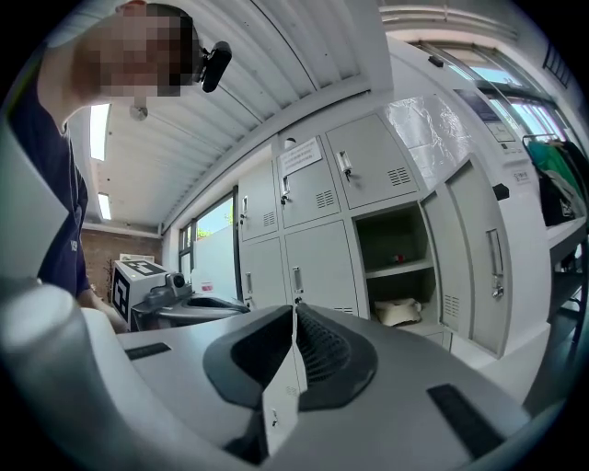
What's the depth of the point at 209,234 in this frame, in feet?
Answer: ~7.7 ft
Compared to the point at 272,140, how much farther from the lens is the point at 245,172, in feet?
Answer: ~1.2 ft
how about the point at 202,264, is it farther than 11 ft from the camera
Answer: No
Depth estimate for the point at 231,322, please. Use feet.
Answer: ~0.2 ft
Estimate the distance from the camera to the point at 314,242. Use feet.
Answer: ~1.8 ft
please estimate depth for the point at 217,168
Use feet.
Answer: ~5.6 ft
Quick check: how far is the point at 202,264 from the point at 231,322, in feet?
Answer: ~9.3 ft
